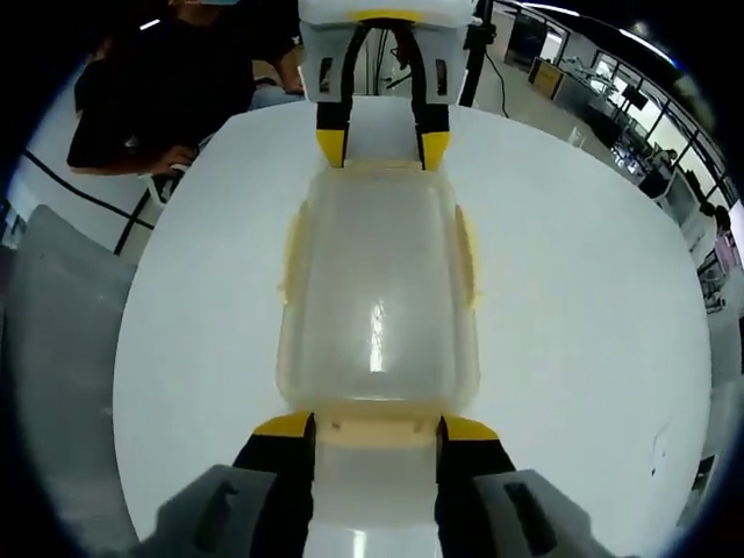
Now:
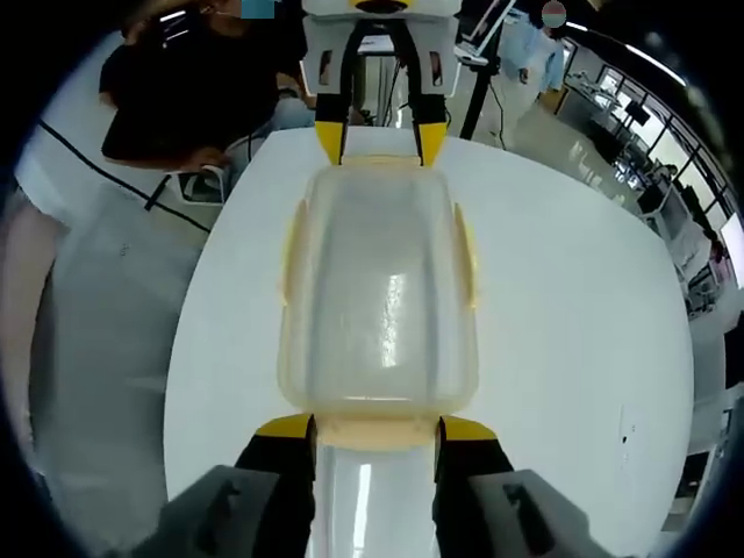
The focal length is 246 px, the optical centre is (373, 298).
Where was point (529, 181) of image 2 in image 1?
[546, 155]
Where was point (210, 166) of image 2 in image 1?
[179, 165]
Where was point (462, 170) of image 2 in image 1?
[460, 138]
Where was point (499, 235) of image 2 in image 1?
[519, 223]
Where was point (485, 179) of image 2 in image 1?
[492, 150]
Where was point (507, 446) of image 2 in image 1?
hidden
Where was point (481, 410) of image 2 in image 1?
hidden
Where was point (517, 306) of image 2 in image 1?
[550, 331]
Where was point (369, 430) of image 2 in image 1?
moved
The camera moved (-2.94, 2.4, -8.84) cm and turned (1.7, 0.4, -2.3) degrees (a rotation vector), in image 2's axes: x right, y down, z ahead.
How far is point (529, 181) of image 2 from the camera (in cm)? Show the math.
Same point in image 1: (546, 155)
Lens distortion: too large to triangulate
Depth: about 31.5 cm
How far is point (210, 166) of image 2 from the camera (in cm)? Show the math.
Same point in image 1: (179, 165)
Lens distortion: too large to triangulate
Depth: about 50.0 cm
